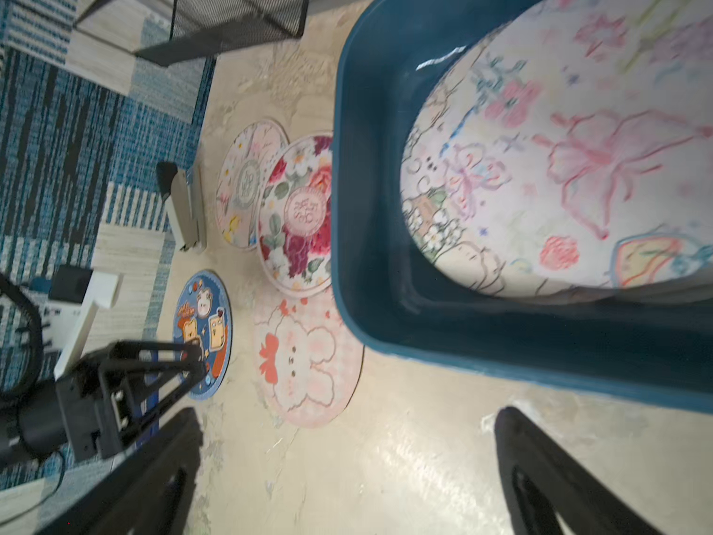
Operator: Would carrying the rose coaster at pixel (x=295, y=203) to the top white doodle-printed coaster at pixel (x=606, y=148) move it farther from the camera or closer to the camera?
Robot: closer
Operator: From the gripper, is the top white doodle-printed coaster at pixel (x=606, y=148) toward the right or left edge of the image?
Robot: right
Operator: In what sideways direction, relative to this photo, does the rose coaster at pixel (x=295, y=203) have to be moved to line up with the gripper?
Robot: right
